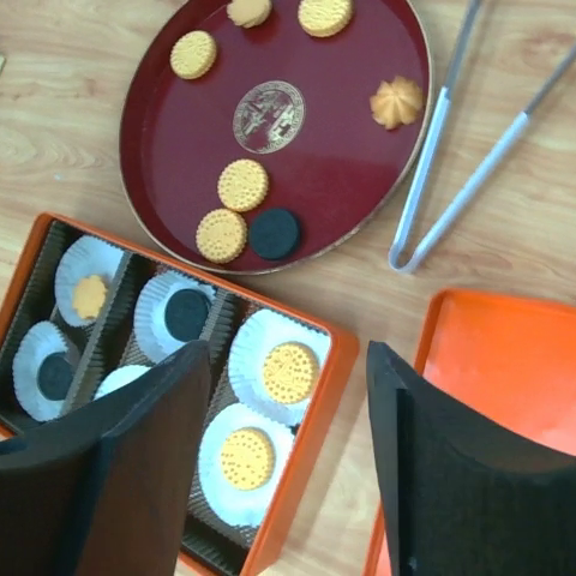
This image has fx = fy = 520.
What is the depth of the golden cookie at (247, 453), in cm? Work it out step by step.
Real span ~ 4.8 cm
Opposite edges: (247, 427), (247, 490)
Span in the image = 490 - 427 = 63 px
Distance = focal length * real span / span in the image = 520 * 4.8 / 63 = 39.6 cm
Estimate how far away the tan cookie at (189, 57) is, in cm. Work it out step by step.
Real span ~ 5.0 cm
Opposite edges: (175, 73), (211, 36)
Span in the image = sqrt((211 - 175)**2 + (73 - 36)**2) = 52 px
Distance = focal length * real span / span in the image = 520 * 5.0 / 52 = 50.0 cm
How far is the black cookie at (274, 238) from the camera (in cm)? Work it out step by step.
Real span ~ 4.4 cm
Opposite edges: (274, 208), (274, 259)
Span in the image = 259 - 208 = 51 px
Distance = focal length * real span / span in the image = 520 * 4.4 / 51 = 44.9 cm
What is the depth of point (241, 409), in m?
0.42
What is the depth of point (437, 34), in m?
0.43
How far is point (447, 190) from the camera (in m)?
0.40
